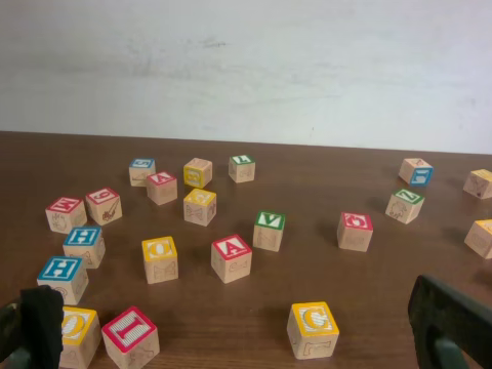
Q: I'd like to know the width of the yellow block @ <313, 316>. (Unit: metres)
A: 0.029 metres
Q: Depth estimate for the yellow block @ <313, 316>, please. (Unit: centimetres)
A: 26.1 centimetres
